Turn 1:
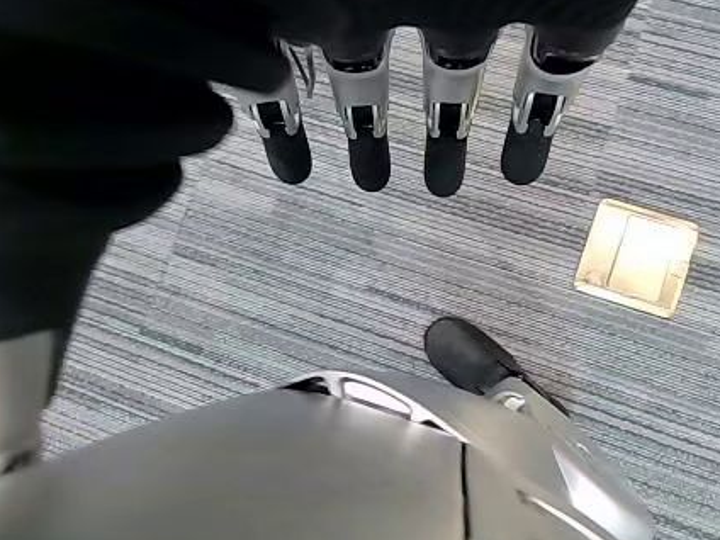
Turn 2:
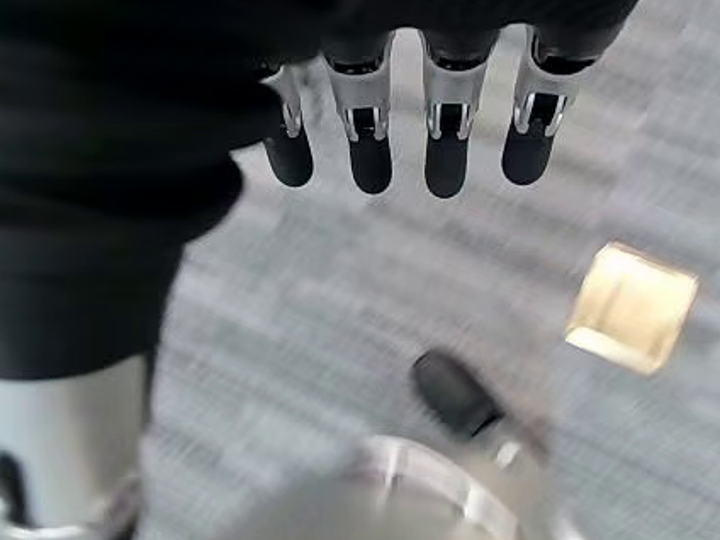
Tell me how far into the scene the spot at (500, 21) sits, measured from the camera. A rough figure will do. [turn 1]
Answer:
73 mm
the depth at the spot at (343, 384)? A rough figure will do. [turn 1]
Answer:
181 mm
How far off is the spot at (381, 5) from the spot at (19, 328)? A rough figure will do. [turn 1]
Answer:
67 mm
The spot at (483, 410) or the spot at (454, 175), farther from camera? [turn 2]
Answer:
The spot at (483, 410)
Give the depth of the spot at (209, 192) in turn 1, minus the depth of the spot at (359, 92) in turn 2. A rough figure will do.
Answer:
485 mm
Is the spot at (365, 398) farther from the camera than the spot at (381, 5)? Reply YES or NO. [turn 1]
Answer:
YES
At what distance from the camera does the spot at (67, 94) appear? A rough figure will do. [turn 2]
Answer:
50 mm
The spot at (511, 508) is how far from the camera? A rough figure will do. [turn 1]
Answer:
109 mm
